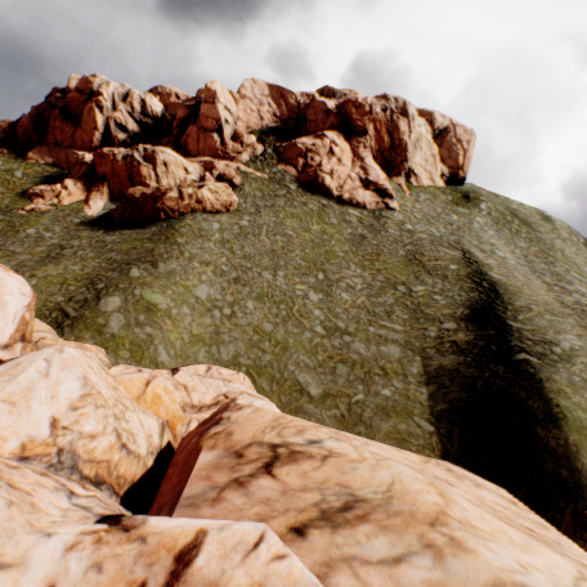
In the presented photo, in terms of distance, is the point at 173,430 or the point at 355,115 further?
the point at 355,115

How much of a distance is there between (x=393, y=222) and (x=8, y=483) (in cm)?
4629

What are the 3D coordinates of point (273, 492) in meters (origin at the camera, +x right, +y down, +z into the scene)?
(-0.36, 3.42, 7.11)

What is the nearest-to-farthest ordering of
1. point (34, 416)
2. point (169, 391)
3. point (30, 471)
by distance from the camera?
point (30, 471) → point (34, 416) → point (169, 391)

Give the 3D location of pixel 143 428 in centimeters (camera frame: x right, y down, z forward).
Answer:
(-389, 347, 1042)

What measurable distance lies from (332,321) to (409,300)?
800cm

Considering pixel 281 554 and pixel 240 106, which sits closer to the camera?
pixel 281 554

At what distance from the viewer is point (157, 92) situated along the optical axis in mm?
57784

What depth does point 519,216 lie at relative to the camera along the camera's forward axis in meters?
63.2

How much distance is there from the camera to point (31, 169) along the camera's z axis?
44.8 metres

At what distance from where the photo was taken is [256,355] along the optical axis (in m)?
26.1

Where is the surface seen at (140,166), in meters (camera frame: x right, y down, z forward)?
(-15.85, -13.16, 41.58)

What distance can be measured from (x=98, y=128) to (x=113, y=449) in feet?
162

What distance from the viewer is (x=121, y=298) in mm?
24965

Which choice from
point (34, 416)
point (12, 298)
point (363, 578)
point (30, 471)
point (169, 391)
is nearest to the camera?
point (363, 578)

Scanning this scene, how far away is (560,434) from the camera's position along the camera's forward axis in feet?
64.5

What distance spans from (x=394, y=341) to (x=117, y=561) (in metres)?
26.8

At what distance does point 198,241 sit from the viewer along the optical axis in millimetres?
32916

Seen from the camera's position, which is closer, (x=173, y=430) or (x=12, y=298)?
(x=12, y=298)

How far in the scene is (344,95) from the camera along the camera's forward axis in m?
59.5

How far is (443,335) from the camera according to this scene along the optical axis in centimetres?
3011

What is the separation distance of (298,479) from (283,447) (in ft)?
4.41

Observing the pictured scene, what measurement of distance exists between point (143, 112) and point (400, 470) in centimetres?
5733
